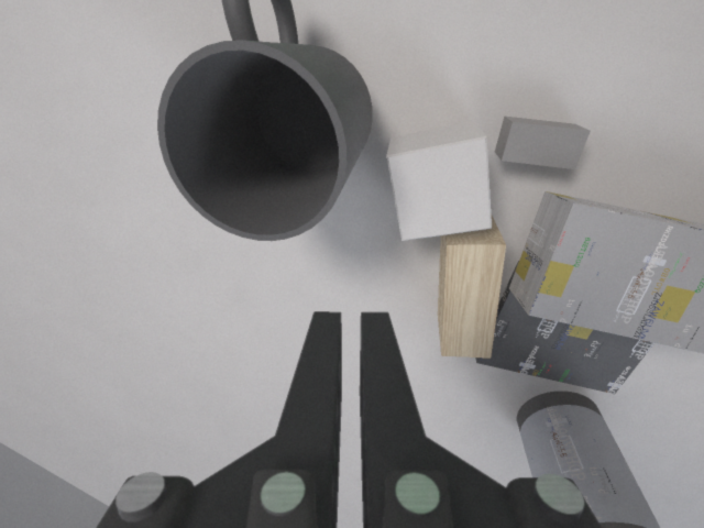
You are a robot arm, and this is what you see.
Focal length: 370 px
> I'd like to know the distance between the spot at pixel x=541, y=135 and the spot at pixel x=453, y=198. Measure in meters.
0.062 meters.
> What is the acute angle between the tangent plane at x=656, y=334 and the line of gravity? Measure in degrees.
80 deg.
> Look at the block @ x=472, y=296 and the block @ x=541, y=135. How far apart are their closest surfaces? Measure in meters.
0.041 meters.
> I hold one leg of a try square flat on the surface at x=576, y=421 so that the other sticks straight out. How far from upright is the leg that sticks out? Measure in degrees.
90 deg.
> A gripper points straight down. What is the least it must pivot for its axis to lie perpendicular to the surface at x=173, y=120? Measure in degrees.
90 deg.
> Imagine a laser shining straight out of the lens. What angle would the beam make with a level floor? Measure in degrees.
59 deg.
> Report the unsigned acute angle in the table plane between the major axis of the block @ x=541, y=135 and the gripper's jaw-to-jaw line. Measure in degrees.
5 deg.
